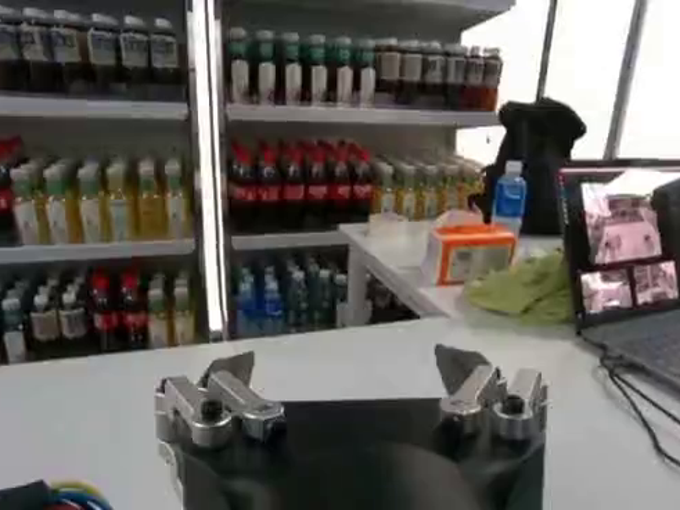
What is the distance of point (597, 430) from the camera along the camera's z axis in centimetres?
45.0

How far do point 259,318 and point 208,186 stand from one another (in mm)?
445

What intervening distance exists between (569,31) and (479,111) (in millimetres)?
1074

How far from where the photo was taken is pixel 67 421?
1.403 feet

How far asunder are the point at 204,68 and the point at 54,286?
75.3 centimetres

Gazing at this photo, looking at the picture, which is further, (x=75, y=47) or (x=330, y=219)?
(x=330, y=219)

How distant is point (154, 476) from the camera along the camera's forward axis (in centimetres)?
36.8

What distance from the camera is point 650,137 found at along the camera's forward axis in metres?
2.50

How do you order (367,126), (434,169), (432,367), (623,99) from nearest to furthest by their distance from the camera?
(432,367) < (434,169) < (367,126) < (623,99)

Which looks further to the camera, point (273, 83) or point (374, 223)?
point (273, 83)

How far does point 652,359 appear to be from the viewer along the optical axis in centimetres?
56.5

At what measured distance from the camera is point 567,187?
65.0 centimetres

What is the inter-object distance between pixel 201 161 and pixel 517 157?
31.46 inches

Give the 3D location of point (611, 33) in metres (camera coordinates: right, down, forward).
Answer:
(1.312, -1.066, 2.224)

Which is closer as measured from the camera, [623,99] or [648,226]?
[648,226]

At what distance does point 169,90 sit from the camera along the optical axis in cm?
123.0

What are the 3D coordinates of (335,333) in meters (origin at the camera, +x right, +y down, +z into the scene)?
(-0.006, 0.107, 0.629)

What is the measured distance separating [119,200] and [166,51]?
402 millimetres

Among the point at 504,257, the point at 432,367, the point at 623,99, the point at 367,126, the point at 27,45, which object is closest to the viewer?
the point at 432,367

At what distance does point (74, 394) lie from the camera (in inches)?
18.44

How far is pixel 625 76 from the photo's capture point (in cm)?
226.6

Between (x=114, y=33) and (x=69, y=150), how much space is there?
0.46 m

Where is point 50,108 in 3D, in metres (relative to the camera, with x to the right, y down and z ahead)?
(-0.700, -0.352, 1.099)
